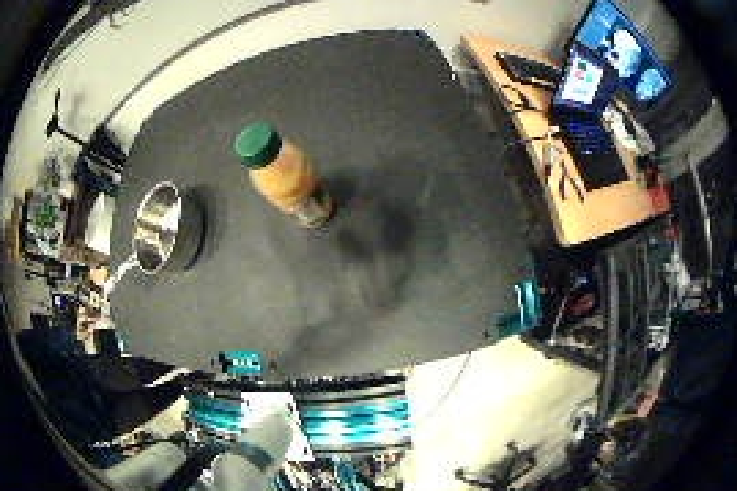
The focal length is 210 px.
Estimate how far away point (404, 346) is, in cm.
29.9
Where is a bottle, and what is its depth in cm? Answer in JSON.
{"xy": [283, 179], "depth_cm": 20.6}
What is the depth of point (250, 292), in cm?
33.5
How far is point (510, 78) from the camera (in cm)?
44.2
